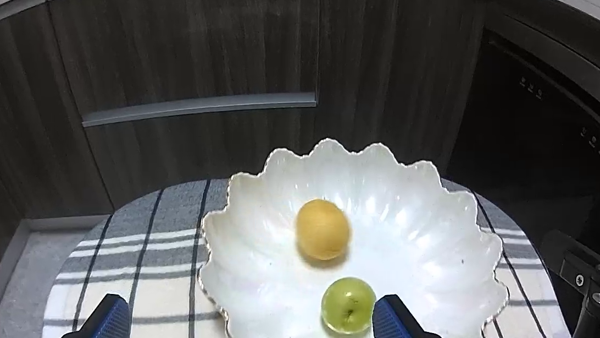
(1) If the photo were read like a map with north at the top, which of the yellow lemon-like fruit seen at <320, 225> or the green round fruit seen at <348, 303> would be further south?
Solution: the green round fruit
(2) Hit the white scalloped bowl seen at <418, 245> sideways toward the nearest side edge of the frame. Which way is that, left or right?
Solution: right
